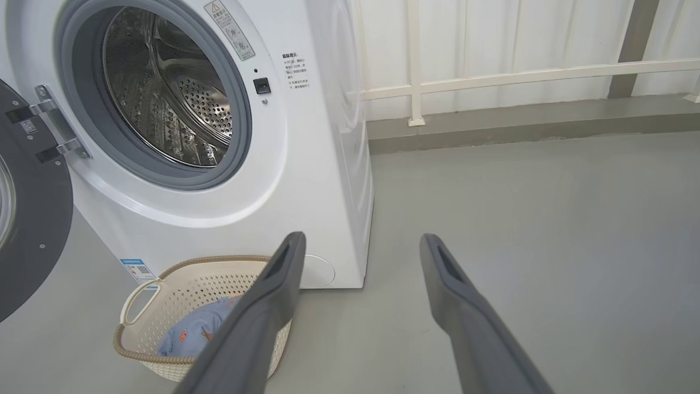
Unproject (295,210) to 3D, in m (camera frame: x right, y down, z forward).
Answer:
(-0.096, 0.023, 0.522)

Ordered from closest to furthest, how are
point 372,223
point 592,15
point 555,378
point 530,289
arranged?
1. point 555,378
2. point 530,289
3. point 372,223
4. point 592,15

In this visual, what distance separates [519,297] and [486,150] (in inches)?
26.50

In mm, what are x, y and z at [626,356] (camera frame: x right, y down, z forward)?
(432, 250, 437)

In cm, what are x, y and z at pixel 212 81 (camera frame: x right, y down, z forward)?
(-33.2, -27.9, 69.9)

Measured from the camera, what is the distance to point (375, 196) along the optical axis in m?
0.955

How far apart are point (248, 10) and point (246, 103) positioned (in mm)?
129

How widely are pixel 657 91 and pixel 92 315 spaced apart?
2.044 m

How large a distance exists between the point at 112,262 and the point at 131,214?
43.7 cm

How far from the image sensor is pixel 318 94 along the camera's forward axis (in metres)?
0.402

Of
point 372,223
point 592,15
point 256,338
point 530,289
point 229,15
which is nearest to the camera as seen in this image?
point 256,338

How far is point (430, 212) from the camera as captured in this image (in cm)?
83.5

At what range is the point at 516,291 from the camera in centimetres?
57.4

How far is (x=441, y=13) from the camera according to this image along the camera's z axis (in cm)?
103.7

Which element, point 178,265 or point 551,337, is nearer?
point 551,337

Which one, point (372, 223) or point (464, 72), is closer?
point (372, 223)

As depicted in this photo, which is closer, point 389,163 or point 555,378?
point 555,378

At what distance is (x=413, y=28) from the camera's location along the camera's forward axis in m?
1.045

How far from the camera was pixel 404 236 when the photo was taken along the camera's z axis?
2.521ft

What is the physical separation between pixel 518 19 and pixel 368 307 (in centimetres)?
107.9

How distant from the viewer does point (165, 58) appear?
2.070 feet

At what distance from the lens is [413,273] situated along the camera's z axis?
658 millimetres

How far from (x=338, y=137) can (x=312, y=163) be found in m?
0.057
